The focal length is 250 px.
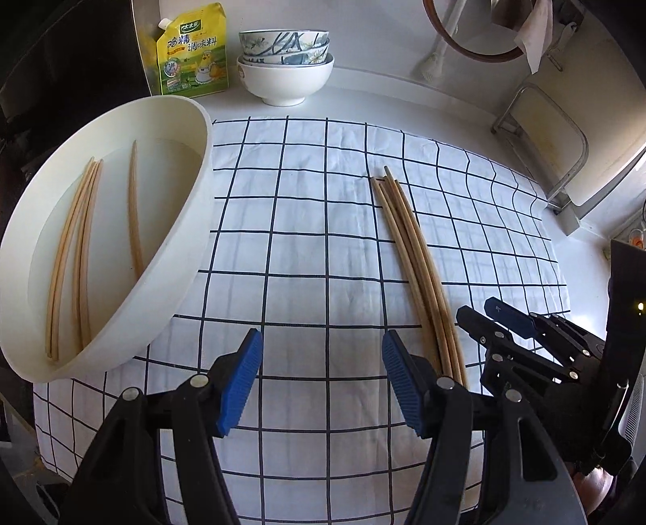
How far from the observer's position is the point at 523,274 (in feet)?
0.749

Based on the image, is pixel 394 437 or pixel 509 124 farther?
pixel 509 124

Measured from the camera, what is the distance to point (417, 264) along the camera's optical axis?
206 millimetres

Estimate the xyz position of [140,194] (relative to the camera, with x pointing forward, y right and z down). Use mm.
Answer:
(182, -174, -73)

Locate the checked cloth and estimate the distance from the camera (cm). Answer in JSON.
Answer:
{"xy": [307, 226], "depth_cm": 21.4}

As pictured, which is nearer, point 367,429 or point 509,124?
point 367,429

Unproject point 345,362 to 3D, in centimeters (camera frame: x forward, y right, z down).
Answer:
(17.1, 1.7, 6.7)

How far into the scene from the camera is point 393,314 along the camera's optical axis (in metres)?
0.191

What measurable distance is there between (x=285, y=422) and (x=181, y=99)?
29.2 centimetres

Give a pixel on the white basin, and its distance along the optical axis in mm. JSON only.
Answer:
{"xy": [190, 250], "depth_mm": 136}

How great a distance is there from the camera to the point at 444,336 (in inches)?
7.03

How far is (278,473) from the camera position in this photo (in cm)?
12.9

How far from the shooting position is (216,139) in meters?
0.246

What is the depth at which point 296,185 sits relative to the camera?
232 millimetres

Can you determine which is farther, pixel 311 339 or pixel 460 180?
pixel 460 180

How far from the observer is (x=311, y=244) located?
0.207m

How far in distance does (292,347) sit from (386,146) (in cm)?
24.5

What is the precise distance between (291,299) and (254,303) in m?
0.028

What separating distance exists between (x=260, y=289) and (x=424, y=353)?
0.141 metres
